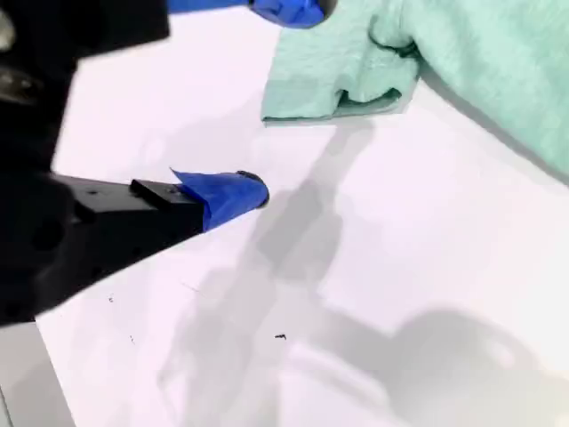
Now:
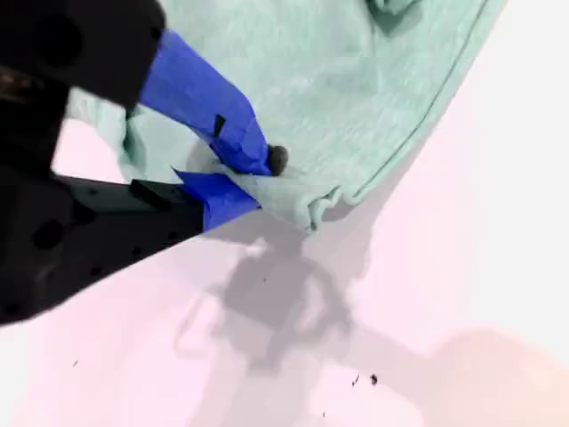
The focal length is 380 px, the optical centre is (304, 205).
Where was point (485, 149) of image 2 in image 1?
out of view
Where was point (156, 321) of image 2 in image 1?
[458, 311]
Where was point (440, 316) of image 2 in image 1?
out of view
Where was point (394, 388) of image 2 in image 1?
out of view
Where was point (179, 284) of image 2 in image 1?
[548, 275]
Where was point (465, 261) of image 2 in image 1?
out of view
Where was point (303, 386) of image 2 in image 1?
out of view
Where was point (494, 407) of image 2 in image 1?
out of view
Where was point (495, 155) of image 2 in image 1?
out of view
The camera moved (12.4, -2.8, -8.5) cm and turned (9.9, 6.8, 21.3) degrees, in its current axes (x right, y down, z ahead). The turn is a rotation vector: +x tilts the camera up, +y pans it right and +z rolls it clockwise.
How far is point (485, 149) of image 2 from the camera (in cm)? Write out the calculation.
In image 1: out of view, so can't triangulate
Depth ≈ 12.2 cm
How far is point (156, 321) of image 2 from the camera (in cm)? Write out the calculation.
In image 1: (458, 311)
Lens distortion: too large to triangulate
Depth ≈ 20.3 cm
